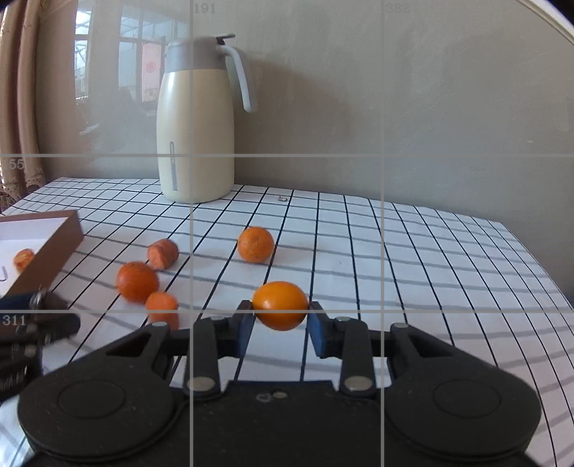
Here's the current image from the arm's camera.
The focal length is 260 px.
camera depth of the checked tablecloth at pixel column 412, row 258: 0.324 meters
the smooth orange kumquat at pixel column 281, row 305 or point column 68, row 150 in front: The smooth orange kumquat at pixel column 281, row 305
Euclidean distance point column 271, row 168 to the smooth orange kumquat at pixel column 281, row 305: 0.409 meters
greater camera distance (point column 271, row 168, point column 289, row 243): Point column 271, row 168
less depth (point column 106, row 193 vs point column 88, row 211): Point column 88, row 211
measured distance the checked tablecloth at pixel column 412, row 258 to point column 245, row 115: 0.377 meters
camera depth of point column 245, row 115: 0.456 meters
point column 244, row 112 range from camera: 0.453 meters
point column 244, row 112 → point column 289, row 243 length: 0.277 meters
